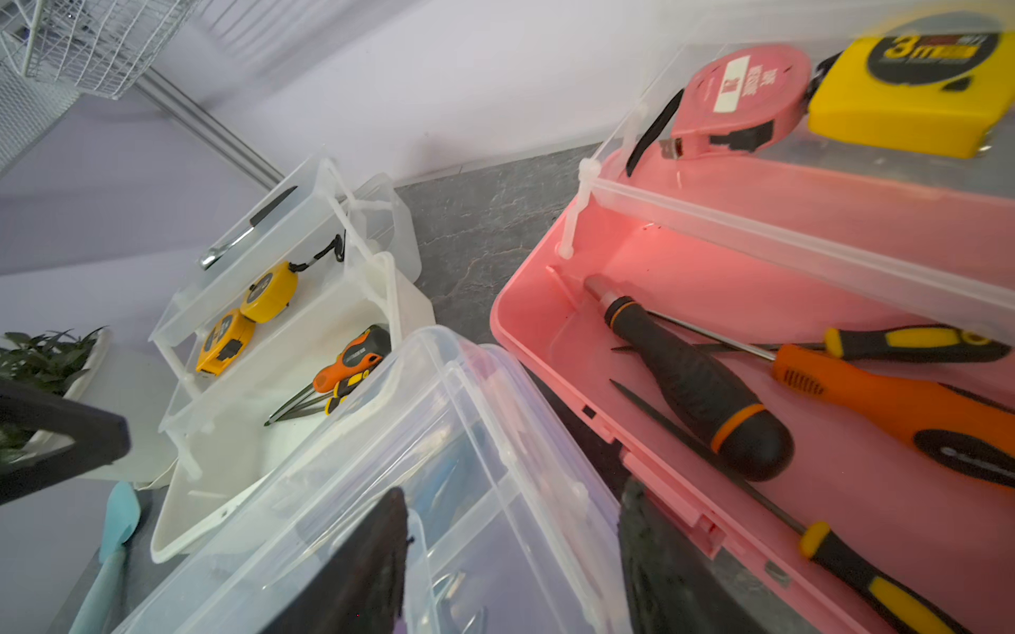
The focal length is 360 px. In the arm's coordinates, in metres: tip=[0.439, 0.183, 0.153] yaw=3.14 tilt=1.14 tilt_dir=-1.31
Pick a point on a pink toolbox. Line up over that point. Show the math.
Pink toolbox: at (928, 522)
Going straight down, the gripper lands at: (632, 546)
Gap right in the picture ≈ 0.123 m
Gap up in the picture ≈ 0.005 m
Picture right, in the arm's axes = (cos(yaw), sin(yaw)) = (cos(3.14), sin(3.14)) = (-1.000, 0.002)
Picture up, in the arm's axes = (-sin(yaw), cos(yaw)) = (-0.002, -1.000)
Move = gap right * picture right + gap up * picture up = 0.123 * (-1.000, 0.002) + 0.005 * (-0.002, -1.000) = (-0.123, -0.005) m
New position = tip + move = (0.439, 0.183) + (-0.123, -0.005) = (0.316, 0.178) m
Length of the move = sqrt((-0.123)^2 + (-0.005)^2) = 0.123 m
Lined up already (within 0.02 m)? 0.123 >= 0.02, so no
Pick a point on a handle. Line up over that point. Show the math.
Handle: at (904, 608)
Going straight down, the gripper lands at: (632, 546)
Gap right in the picture ≈ 0.099 m
Gap up in the picture ≈ -0.022 m
Picture right, in the arm's axes = (cos(yaw), sin(yaw)) = (cos(3.14), sin(3.14)) = (-1.000, 0.002)
Picture up, in the arm's axes = (-sin(yaw), cos(yaw)) = (-0.002, -1.000)
Move = gap right * picture right + gap up * picture up = 0.099 * (-1.000, 0.002) + (-0.022) * (-0.002, -1.000) = (-0.099, 0.022) m
New position = tip + move = (0.439, 0.183) + (-0.099, 0.022) = (0.340, 0.205) m
Length of the move = sqrt((-0.099)^2 + 0.022^2) = 0.101 m
Lined up already (within 0.02 m)? 0.101 >= 0.02, so no
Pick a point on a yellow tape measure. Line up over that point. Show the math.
Yellow tape measure: at (914, 91)
Going straight down, the gripper lands at: (632, 546)
Gap right in the picture ≈ 0.154 m
Gap up in the picture ≈ 0.128 m
Picture right, in the arm's axes = (cos(yaw), sin(yaw)) = (cos(3.14), sin(3.14)) = (-1.000, 0.002)
Picture up, in the arm's axes = (-sin(yaw), cos(yaw)) = (-0.002, -1.000)
Move = gap right * picture right + gap up * picture up = 0.154 * (-1.000, 0.002) + 0.128 * (-0.002, -1.000) = (-0.154, -0.128) m
New position = tip + move = (0.439, 0.183) + (-0.154, -0.128) = (0.285, 0.055) m
Length of the move = sqrt((-0.154)^2 + (-0.128)^2) = 0.200 m
Lined up already (within 0.02 m)? 0.200 >= 0.02, so no
